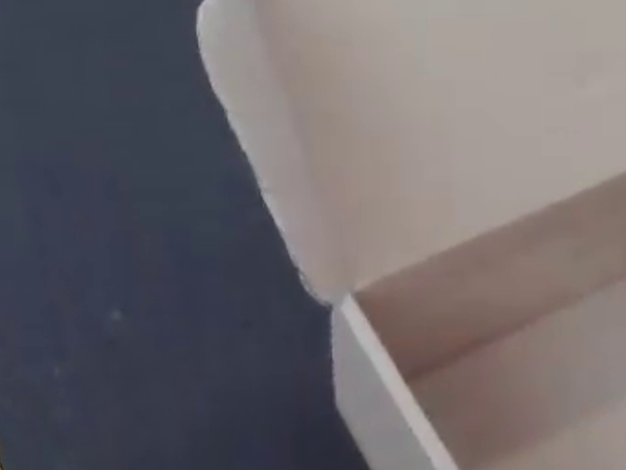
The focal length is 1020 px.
The camera's distance to pixel column 54, row 300 is greater than its distance to the lid-up brown cardboard box at column 485, row 156 by 0.088m.
The estimated depth of pixel column 568, row 335 from the camera is 0.431m.
In the depth comparison of pixel column 485, row 158 and pixel column 505, row 327, the closer one is pixel column 485, row 158.
From pixel column 54, row 300 to pixel column 402, row 454 it is 0.185m.
The distance separating pixel column 485, row 158 and pixel column 505, row 327 is roughly 0.099m.
Out of pixel column 101, row 456 and pixel column 313, row 190, the one further from the camera is pixel column 101, row 456.
The distance between the lens and pixel column 402, row 454 is 0.340m.
